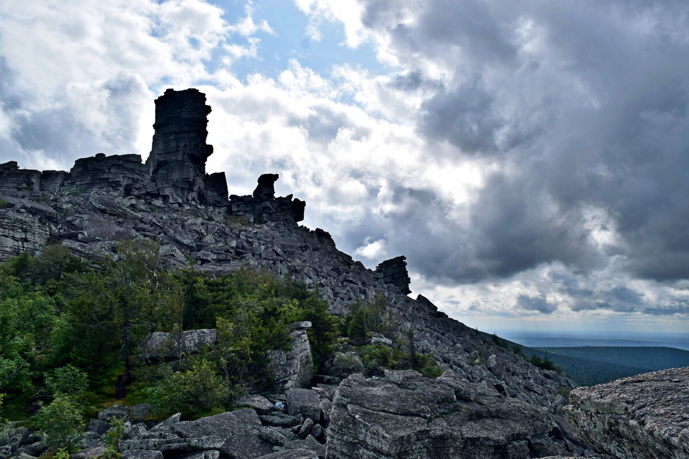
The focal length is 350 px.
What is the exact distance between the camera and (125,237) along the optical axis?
77804 mm

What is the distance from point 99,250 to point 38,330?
44.4 m

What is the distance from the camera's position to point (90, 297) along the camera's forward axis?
2558 cm

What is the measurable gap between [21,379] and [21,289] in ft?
82.7

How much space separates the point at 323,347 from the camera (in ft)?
106

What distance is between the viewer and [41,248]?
65631 mm

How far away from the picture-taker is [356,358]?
30.4 metres

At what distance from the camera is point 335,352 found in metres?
32.4

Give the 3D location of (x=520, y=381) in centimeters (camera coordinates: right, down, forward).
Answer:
(3180, 2757, 6352)

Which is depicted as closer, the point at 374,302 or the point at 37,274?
the point at 37,274

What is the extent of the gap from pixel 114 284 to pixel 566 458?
3631 cm

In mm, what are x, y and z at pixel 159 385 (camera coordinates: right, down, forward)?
(-10476, 8887, 19999)

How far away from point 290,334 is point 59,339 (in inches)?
615

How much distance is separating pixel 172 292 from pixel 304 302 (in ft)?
44.2

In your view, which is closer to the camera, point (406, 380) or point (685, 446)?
point (685, 446)

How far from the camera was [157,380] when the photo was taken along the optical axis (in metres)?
22.6

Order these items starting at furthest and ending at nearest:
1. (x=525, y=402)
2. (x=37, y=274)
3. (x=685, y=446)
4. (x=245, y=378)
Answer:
(x=37, y=274) → (x=245, y=378) → (x=525, y=402) → (x=685, y=446)

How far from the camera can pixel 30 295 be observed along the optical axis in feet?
124

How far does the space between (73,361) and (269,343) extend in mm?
12747

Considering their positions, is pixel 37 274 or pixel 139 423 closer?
pixel 139 423

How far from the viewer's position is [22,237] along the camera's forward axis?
69.2 metres

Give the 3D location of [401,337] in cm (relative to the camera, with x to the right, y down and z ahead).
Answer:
(865, 1637, 5327)

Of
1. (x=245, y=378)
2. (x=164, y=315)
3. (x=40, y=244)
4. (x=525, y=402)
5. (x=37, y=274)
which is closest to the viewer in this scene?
(x=525, y=402)
